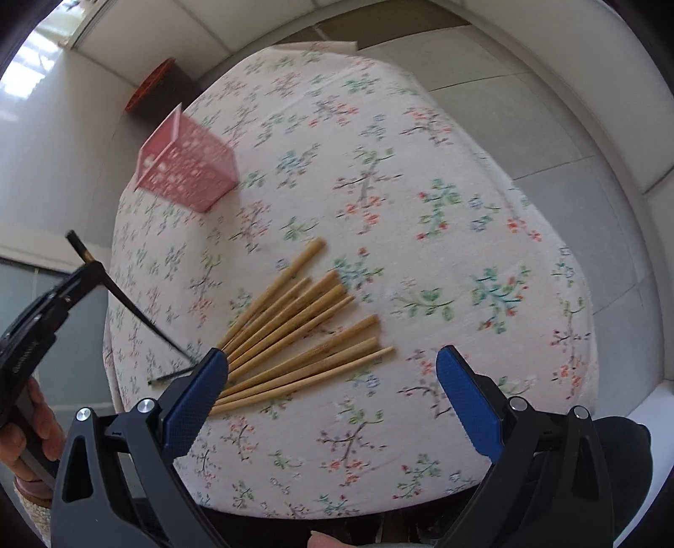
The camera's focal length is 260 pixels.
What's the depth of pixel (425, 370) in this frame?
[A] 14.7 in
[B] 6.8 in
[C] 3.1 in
B
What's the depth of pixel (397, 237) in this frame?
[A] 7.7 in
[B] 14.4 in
A
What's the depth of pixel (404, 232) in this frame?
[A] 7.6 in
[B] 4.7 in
A
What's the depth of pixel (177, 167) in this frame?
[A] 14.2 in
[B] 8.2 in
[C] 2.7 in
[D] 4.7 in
B
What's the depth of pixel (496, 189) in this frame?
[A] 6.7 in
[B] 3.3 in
A
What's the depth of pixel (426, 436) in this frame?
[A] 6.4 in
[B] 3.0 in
A
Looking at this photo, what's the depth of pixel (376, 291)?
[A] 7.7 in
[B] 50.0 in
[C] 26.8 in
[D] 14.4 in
A
